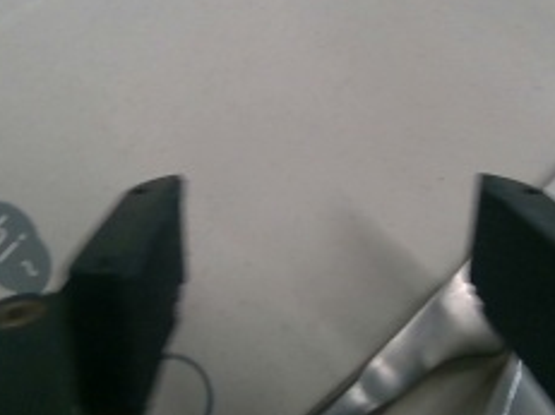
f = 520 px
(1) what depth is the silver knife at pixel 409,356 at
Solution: 5.2 inches
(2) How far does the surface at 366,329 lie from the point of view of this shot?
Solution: 5.3 inches
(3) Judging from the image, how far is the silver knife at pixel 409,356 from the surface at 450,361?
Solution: 0.4 inches
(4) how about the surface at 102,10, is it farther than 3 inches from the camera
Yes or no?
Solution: yes
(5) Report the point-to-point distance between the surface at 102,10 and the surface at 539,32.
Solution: 5.4 inches
